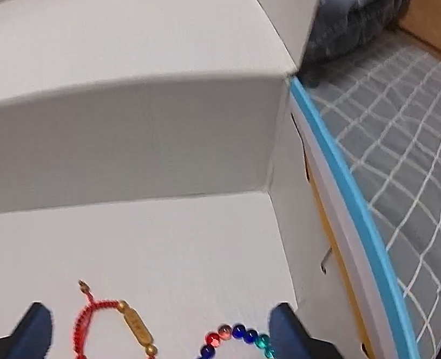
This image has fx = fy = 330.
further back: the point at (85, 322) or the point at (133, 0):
point at (133, 0)
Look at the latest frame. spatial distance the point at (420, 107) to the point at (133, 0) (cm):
40.1
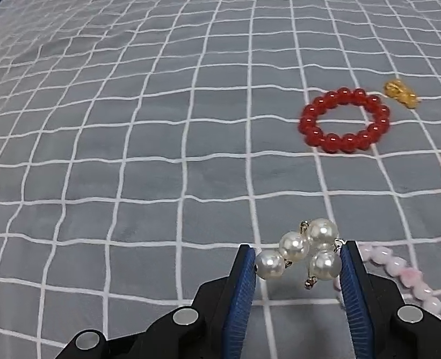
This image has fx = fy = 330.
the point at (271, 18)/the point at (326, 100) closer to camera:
point at (326, 100)
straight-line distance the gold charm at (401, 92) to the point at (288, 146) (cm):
12.9
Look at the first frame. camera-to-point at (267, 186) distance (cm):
29.3
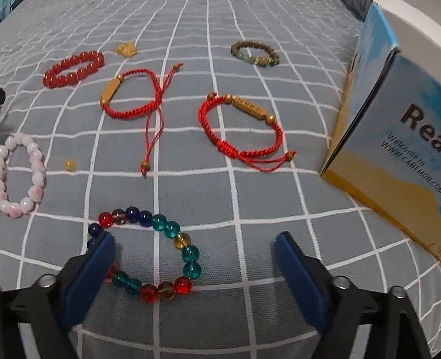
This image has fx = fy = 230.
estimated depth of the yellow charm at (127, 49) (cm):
23.0
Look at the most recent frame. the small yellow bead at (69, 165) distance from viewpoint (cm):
14.3
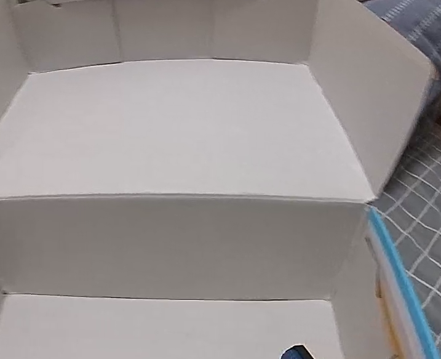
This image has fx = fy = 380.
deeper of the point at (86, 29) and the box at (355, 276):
point at (86, 29)
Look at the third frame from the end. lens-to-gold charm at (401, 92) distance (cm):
26.1
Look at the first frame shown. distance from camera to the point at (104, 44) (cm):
22.5
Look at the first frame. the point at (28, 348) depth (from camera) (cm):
7.4
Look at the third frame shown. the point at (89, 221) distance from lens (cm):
12.6
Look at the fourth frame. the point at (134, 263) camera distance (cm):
30.1
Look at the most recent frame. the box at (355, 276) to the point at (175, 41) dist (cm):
30.8
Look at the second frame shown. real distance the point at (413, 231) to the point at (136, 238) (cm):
18.1
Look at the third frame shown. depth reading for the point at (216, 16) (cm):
32.9
